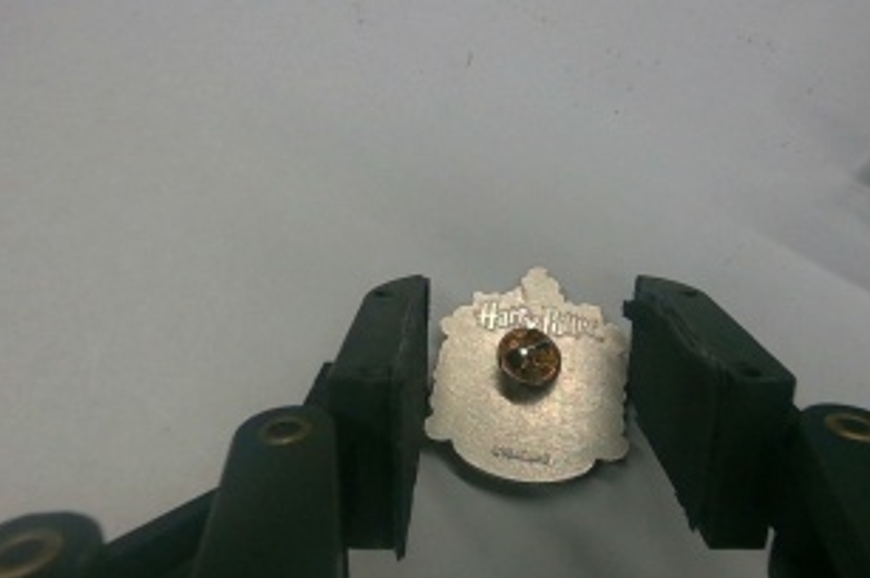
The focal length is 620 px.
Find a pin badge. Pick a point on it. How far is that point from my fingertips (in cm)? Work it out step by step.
Where the fingertips would meet: at (523, 327), depth ≈ 11.2 cm
Pin badge: at (528, 398), depth ≈ 9.0 cm
Ahead = object depth - fingertip depth = 9.0 - 11.2 = -2.2 cm
Right of the fingertips ≈ -0.1 cm
Down from the fingertips ≈ 0.9 cm
Straight-line distance = √(ahead² + right² + down²) = √((-2.2)² + (-0.1)² + 0.9²) = 2.4 cm
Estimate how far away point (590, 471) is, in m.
0.091
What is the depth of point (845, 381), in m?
0.108
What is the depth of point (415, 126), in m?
0.140
